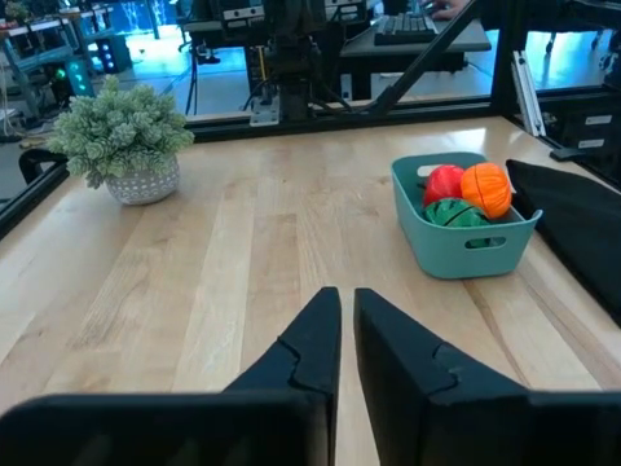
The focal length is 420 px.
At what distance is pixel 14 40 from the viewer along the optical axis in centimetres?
387.4

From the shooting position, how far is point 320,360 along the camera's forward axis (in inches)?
2.66

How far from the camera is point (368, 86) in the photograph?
109.7 centimetres

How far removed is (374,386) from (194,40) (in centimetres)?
124.9

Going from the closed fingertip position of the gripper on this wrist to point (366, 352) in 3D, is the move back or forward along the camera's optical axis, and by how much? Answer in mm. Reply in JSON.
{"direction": "back", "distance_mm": 19}

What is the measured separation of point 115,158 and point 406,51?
77.7 centimetres

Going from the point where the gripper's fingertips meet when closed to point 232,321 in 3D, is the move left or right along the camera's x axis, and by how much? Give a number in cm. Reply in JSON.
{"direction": "left", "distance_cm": 7.5}

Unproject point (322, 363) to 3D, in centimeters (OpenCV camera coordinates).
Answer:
(0.2, 2.1, 6.7)

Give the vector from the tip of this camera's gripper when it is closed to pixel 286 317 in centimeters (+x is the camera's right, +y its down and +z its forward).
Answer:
(-3.0, 5.0, 23.7)

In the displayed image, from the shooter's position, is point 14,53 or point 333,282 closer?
point 333,282

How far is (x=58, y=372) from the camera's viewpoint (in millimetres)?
314

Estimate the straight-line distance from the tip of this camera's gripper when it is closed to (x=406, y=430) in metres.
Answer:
0.04

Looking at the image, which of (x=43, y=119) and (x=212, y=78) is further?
(x=43, y=119)

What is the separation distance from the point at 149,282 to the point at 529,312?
0.34 m

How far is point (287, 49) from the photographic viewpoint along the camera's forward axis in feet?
2.18

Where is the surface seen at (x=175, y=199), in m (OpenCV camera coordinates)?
(-0.176, -0.043, 0.546)

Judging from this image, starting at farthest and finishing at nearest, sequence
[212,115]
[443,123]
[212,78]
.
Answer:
1. [212,78]
2. [212,115]
3. [443,123]

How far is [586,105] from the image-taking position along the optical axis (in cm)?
72.6

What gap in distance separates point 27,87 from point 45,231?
13.943 ft

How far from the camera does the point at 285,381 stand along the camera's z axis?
61 mm

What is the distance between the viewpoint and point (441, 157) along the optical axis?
0.45 metres

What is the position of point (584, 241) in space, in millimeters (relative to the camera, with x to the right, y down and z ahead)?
(248, 8, 375)

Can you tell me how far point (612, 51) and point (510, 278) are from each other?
65.0 cm

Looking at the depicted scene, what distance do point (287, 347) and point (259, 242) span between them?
0.38 m

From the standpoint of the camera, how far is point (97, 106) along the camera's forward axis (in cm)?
46.7

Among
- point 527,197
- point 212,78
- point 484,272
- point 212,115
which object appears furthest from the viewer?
point 212,78
